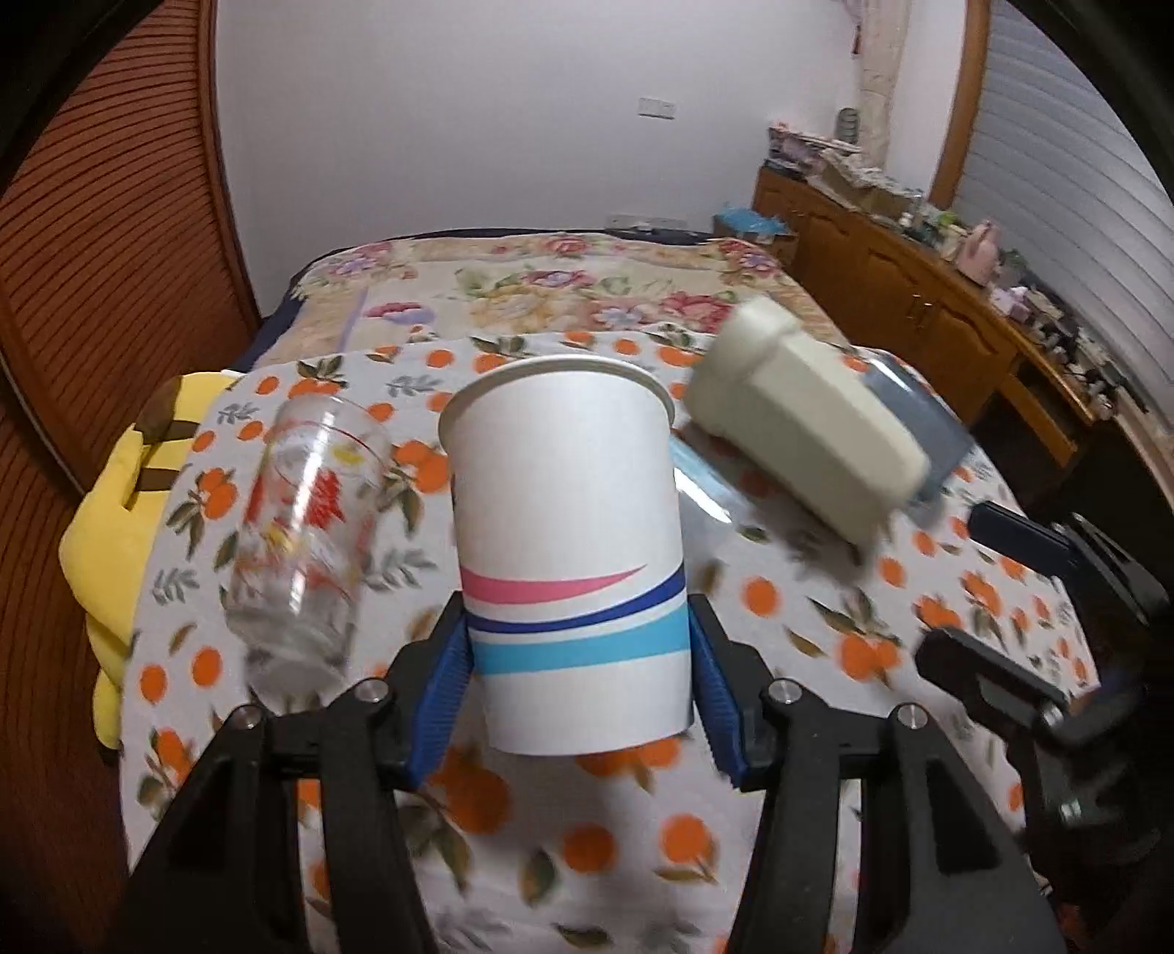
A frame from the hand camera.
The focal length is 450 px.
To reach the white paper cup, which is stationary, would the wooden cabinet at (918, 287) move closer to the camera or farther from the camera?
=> Closer
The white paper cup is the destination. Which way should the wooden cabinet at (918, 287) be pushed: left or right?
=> Left
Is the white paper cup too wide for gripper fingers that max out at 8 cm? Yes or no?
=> No
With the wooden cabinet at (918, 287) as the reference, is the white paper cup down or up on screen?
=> Down
